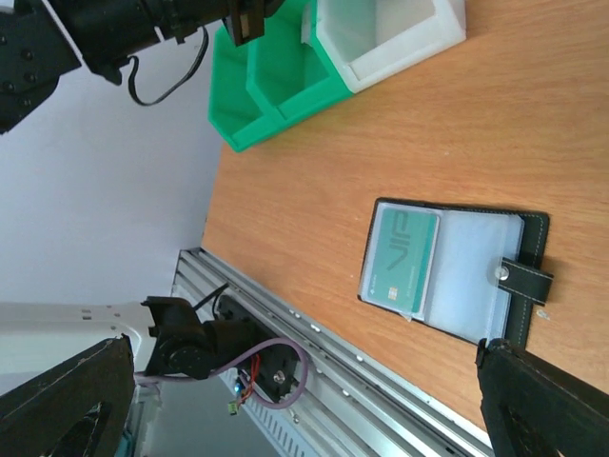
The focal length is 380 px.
Relative to the camera, the tray at (257, 96) sits at a depth of 0.458 m.
Looking at the card holder at (457, 272) and pixel (239, 340), the camera sits closer to the card holder at (457, 272).
Of pixel (265, 149) and the metal rail at (314, 333), the lower depth value goes to the metal rail at (314, 333).
